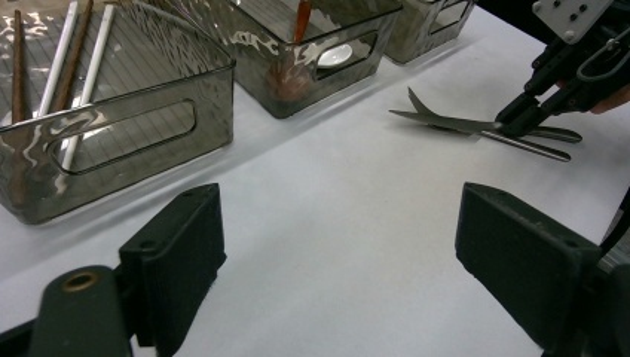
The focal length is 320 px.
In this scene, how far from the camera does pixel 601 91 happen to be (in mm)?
274

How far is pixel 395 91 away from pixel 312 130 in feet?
0.40

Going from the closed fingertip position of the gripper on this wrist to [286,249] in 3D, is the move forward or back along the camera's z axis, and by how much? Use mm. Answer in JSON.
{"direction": "forward", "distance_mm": 110}

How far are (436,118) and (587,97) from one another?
12.6cm

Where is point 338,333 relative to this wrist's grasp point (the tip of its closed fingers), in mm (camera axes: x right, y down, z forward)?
(4, 87, 83)

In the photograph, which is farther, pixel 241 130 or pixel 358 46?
pixel 358 46

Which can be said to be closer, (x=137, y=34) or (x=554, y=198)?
(x=554, y=198)

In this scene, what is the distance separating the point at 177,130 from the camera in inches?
10.38

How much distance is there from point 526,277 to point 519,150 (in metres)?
0.31

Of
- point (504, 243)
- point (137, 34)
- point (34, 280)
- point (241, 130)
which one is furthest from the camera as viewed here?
point (137, 34)

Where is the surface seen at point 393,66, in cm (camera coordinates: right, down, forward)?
(9.4, -13.5, 38.7)

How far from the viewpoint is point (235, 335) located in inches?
7.33

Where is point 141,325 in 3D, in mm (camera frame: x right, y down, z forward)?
(-36, 30, 66)

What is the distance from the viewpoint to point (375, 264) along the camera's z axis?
9.00 inches

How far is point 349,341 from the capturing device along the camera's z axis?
0.20 m

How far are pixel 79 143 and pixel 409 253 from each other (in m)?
0.26

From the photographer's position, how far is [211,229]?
0.09 m

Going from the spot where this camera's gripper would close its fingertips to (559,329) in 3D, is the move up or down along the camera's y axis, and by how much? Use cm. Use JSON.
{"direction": "down", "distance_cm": 2.3}

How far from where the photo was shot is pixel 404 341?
0.20 m

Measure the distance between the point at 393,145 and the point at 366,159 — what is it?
0.121 feet

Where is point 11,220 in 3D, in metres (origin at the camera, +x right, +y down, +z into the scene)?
(-0.191, 0.026, 0.201)

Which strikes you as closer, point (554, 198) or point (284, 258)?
point (284, 258)

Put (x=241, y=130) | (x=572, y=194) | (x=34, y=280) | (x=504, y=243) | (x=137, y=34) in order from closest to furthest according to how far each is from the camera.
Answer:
(x=504, y=243), (x=34, y=280), (x=241, y=130), (x=572, y=194), (x=137, y=34)

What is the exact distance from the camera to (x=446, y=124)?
0.33 m

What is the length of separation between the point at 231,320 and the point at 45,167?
13.6cm

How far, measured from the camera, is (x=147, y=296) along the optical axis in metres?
0.06

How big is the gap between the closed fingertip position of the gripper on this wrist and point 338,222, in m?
0.13
